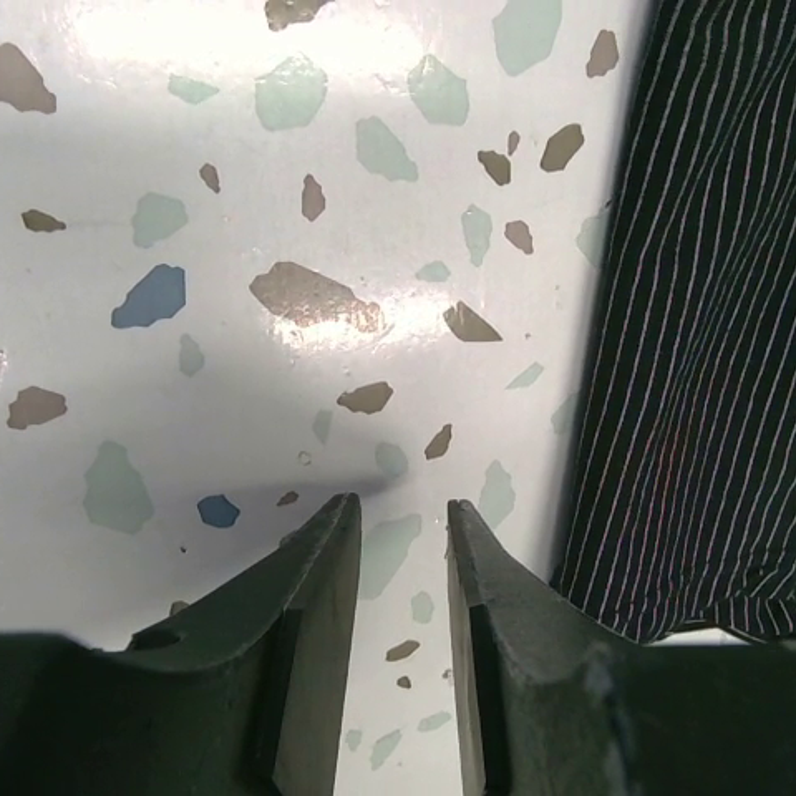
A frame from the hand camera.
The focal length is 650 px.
left or right from the jaws to the striped fabric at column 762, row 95:
Right.
the striped fabric distance along gripper axis:
95 mm.
